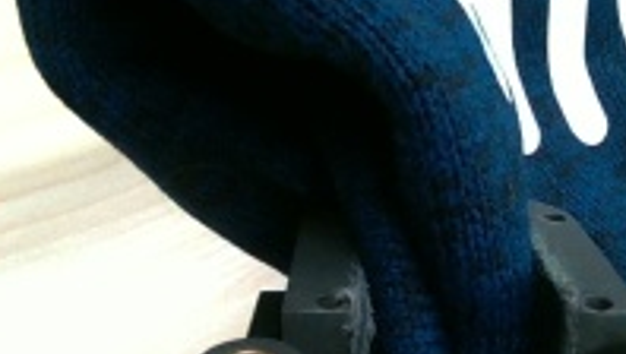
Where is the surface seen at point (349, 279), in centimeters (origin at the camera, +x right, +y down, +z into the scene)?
(0.4, 1.2, 8.0)

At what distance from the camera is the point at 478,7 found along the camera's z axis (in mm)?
113

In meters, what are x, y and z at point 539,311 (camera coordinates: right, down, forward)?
(0.027, 0.016, 0.080)

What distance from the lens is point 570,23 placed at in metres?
0.134

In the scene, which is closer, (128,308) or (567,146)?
(567,146)

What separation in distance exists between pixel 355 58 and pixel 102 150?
0.265 m

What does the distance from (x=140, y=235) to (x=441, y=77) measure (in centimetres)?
24.4

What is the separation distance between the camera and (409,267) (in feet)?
0.272

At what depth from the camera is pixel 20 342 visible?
0.253 meters

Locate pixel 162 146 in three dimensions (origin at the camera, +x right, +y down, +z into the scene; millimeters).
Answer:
(-20, -4, 97)

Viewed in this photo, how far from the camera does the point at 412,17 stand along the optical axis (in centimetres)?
7.9

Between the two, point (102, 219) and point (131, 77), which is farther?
point (102, 219)

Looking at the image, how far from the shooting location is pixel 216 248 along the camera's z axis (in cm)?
31.2

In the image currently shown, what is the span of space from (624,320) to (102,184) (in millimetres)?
272

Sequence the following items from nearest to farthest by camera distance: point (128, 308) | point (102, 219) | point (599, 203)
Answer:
point (599, 203) → point (128, 308) → point (102, 219)

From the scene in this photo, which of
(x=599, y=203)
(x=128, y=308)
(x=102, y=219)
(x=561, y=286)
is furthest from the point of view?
(x=102, y=219)

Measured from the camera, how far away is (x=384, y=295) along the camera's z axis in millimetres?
83

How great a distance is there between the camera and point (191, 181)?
10.1 centimetres

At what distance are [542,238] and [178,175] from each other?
0.168 feet

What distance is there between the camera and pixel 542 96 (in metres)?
0.127

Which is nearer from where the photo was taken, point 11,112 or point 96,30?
point 96,30

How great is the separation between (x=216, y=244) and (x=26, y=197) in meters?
0.080
